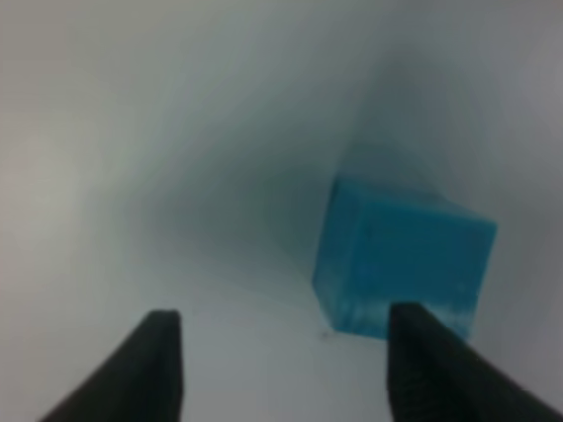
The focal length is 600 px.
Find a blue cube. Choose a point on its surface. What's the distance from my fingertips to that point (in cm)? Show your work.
Where the fingertips would meet: at (270, 335), depth ≈ 12.0 cm
Blue cube: at (393, 244), depth ≈ 17.1 cm
Ahead = object depth − fingertip depth = 17.1 − 12.0 = 5.1 cm
Right of the fingertips ≈ 3.6 cm
Down from the fingertips ≈ -1.3 cm
Straight-line distance = √(ahead² + right² + down²) = √(5.1² + 3.6² + (-1.3)²) = 6.4 cm
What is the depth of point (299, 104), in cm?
20.4
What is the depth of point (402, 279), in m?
0.173
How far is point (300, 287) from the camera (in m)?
0.213
